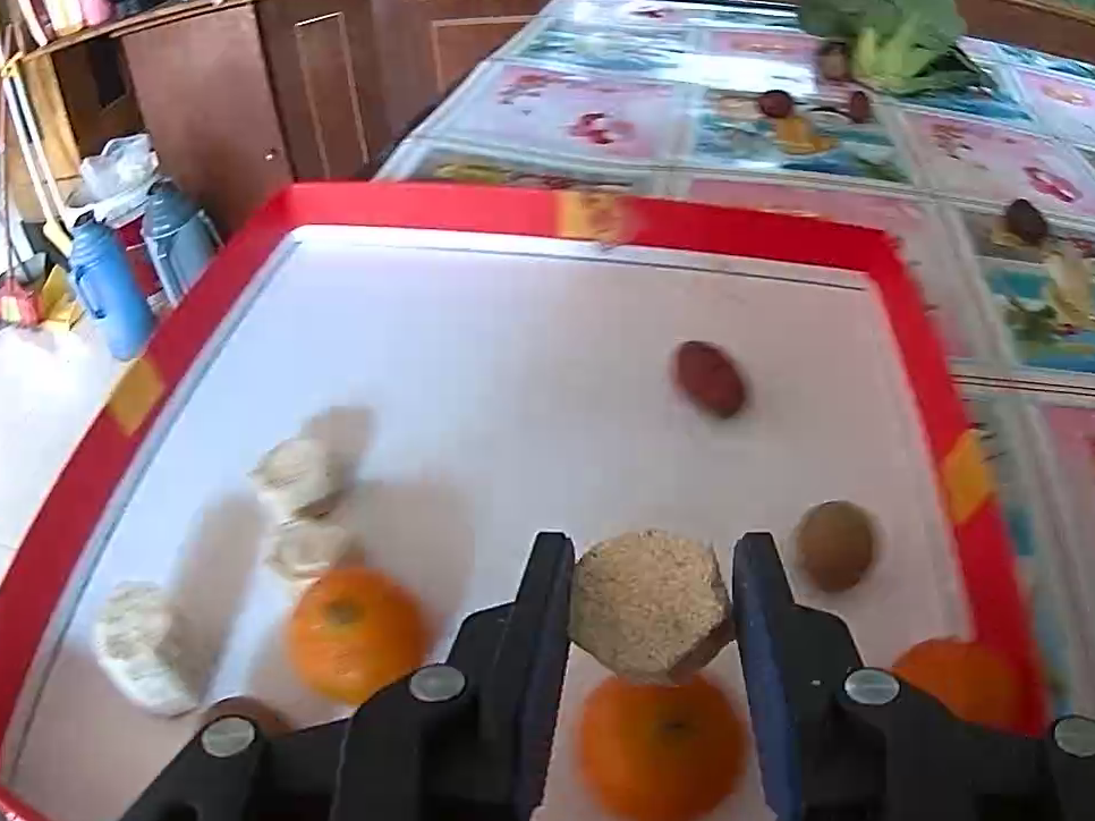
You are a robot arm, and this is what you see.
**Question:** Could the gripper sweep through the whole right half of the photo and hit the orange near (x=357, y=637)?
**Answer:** no

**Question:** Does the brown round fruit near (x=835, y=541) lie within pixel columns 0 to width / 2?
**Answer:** no

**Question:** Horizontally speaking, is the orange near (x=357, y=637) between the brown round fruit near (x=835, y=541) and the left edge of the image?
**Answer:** yes

